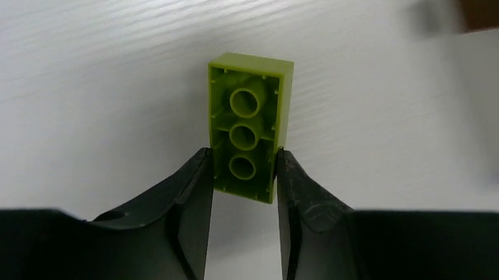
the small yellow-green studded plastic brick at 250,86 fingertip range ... 0.036 meters
